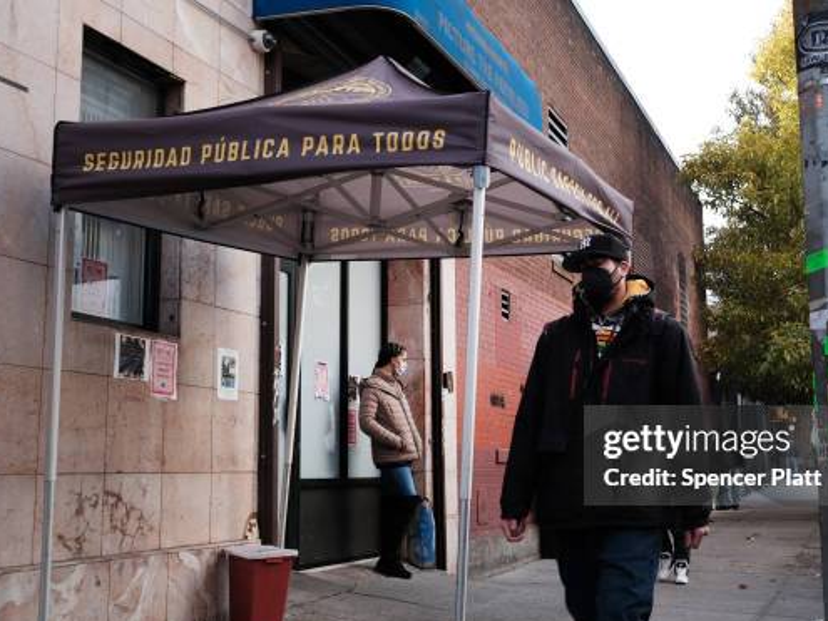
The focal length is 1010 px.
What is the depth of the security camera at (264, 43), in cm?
725.4
